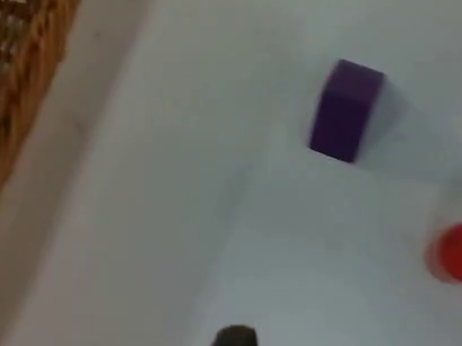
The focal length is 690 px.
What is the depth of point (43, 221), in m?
0.406
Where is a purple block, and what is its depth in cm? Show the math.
Location: (352, 86)
Endpoints: (328, 154), (360, 65)
Size in pixels = √((360 − 328)² + (154 − 65)²) = 95 px
True size ≈ 5.5 cm
Distance = focal length × true size / size in pixels = 690 × 5.5 / 95 = 39.9 cm
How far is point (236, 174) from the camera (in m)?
0.404
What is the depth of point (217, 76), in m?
0.416
